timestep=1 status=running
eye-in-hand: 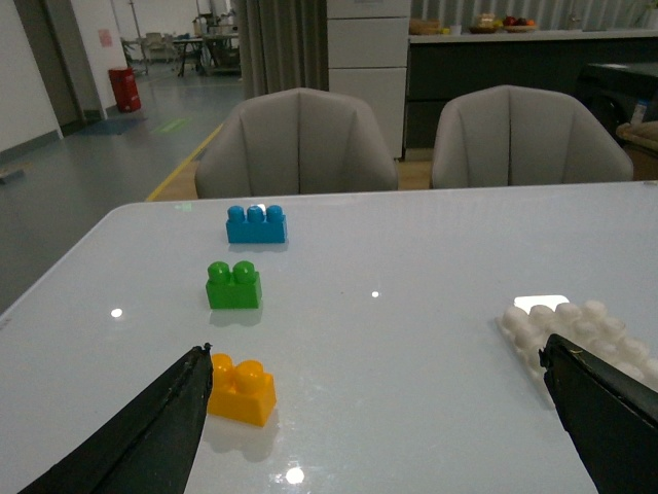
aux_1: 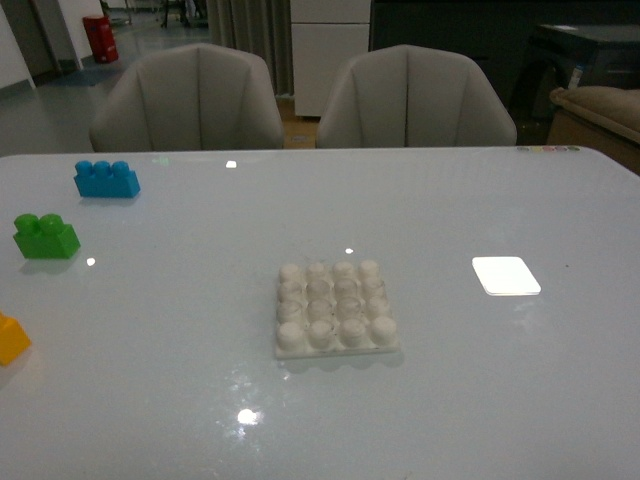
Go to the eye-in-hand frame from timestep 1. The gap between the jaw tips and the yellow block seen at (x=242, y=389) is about 29.4 cm.
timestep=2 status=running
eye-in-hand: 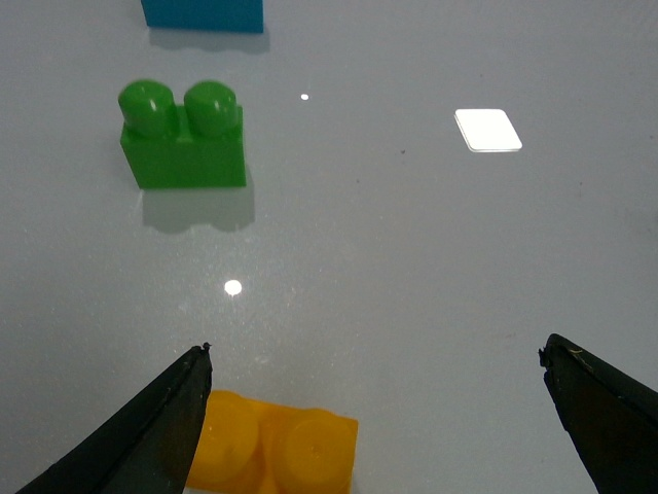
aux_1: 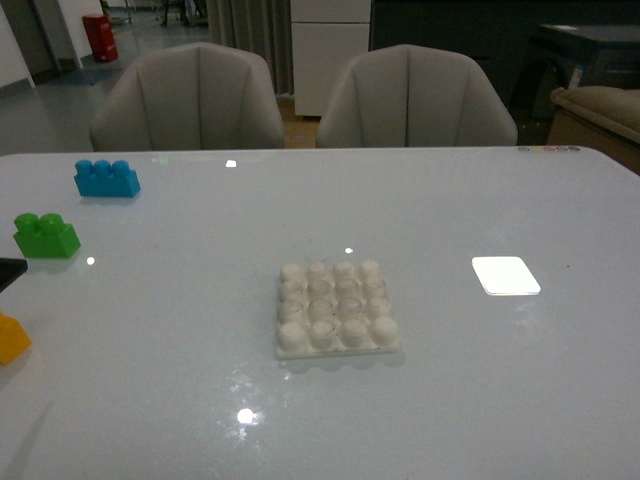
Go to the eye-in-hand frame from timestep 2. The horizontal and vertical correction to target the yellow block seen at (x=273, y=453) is 2.6 cm left and 4.9 cm down.
